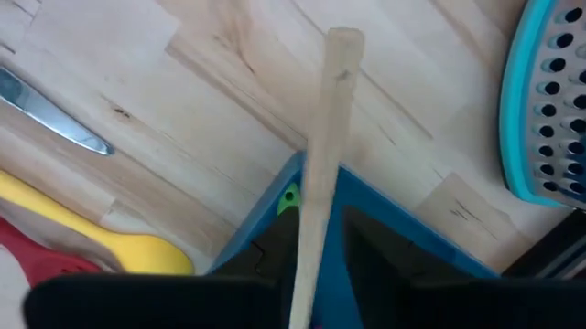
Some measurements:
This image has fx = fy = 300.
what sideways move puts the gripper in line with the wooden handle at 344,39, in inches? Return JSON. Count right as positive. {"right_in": 0.9}
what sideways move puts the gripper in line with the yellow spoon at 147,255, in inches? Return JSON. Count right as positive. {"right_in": -4.9}
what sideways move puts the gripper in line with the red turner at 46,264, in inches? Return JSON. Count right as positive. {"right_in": -7.6}
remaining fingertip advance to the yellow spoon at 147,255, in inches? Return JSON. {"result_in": 3.7}
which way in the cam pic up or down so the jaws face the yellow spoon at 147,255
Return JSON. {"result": "down"}
